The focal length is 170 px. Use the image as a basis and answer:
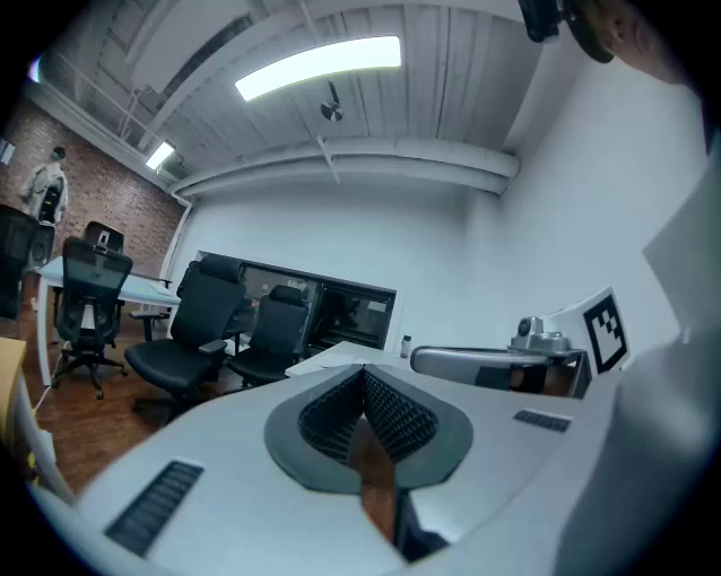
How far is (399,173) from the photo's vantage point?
1392mm

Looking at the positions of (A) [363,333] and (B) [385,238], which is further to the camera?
(A) [363,333]

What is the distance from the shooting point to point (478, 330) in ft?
3.676

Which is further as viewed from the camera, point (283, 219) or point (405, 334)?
point (283, 219)

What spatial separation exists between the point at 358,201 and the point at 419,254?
973 millimetres

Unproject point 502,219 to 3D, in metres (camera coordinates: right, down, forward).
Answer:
(1.302, -0.624, 1.234)

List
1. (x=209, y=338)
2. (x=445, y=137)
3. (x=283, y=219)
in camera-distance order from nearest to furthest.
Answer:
(x=209, y=338) → (x=445, y=137) → (x=283, y=219)

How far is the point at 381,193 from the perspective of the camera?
6.234 ft

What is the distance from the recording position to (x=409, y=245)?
1.731m

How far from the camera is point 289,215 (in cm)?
205.5

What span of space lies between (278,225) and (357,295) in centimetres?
139.2

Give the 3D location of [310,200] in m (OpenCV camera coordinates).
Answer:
(-0.662, -1.151, 2.047)

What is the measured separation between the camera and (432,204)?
1774 mm

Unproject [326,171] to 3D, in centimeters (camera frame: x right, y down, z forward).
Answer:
(-35.7, -120.5, 153.3)

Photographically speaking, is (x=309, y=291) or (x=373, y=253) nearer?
(x=373, y=253)

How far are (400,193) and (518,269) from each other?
149.2 cm

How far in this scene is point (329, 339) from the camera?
221.1cm

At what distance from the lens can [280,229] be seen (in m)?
2.030

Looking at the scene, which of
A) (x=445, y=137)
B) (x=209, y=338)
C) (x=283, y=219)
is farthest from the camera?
(x=283, y=219)

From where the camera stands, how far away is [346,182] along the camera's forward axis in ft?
6.615

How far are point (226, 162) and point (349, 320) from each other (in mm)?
2644

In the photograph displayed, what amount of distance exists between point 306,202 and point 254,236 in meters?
0.864

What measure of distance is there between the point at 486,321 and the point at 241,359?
1.967 m
